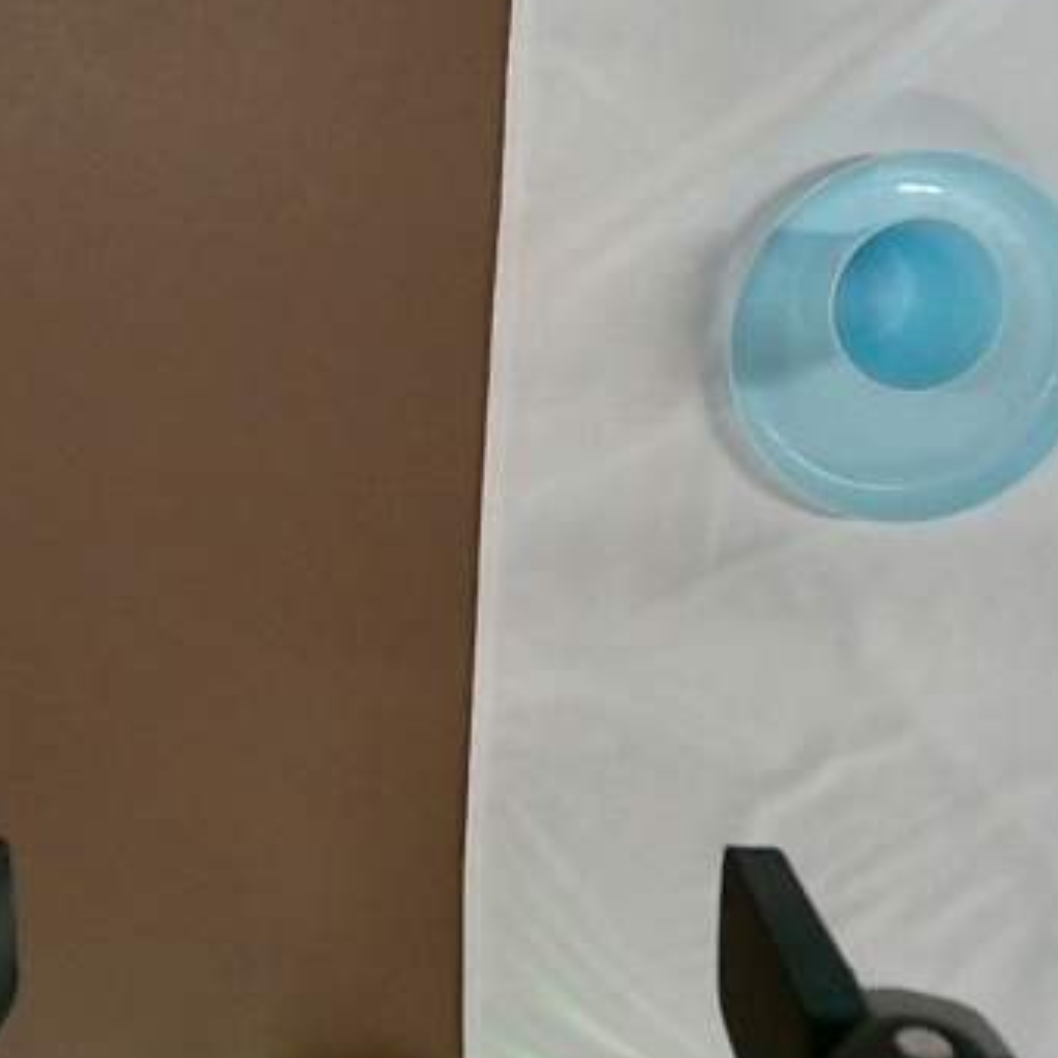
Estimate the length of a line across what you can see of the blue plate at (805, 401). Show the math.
Actual size ≈ 18.4 cm
Edges: (903, 523), (916, 154)
Size in the image = √((916 − 903)² + (523 − 154)²) = 369 px
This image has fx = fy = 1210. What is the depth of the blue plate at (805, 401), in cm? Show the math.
Depth = focal length × actual size ÷ size in the image = 1210 × 18.4 ÷ 369 = 60.3 cm
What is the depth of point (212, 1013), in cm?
68.5
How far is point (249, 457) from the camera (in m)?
0.616
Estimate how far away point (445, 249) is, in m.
0.594
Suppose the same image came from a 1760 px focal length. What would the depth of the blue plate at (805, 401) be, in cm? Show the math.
Depth = focal length × actual size ÷ size in the image = 1760 × 18.4 ÷ 369 = 87.8 cm
